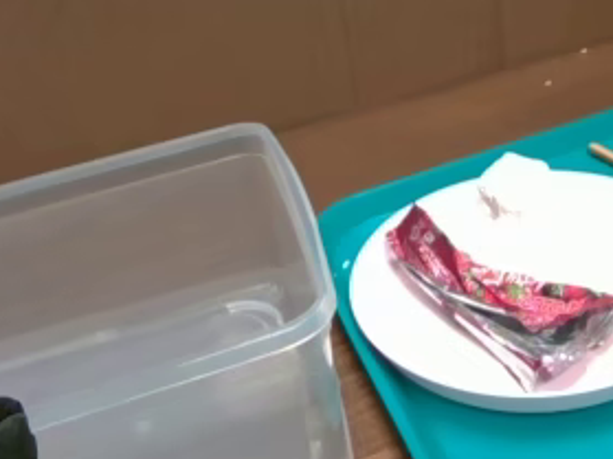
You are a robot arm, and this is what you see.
> Please report the distance between the lens and the white tissue wad at [515, 185]. Measure in centimeters. Digits only.
38.7
> Please report the distance between the lens and point [407, 181]. Measure in centimeters. Digits only.
46.9
> Please report the distance between the lens and point [370, 170]. Measure in centimeters. Digits only.
53.2
> Please report the distance between the lens and point [229, 222]. Measure in centimeters. Digits only.
39.9
